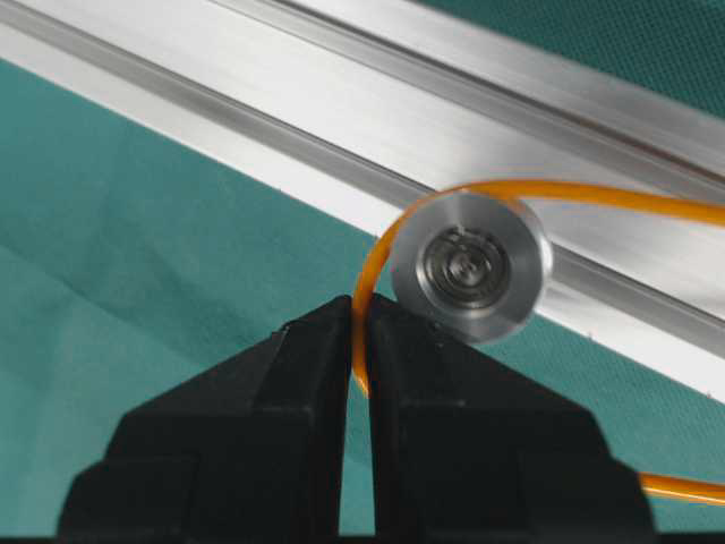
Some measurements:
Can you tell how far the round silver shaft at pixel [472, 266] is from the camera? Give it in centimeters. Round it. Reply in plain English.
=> It's 14 centimeters away.
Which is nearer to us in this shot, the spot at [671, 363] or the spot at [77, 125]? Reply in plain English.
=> Pretty sure it's the spot at [671, 363].
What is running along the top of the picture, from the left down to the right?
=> It is a long, grooved silver metal rail.
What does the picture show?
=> A black gripper is at an orange cord that loops around a round metal piece, with silver metal rails and a green surface behind.
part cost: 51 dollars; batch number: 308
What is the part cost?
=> The part cost is 51 dollars.
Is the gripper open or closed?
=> The gripper looks closed, with its black fingers together around the cord.
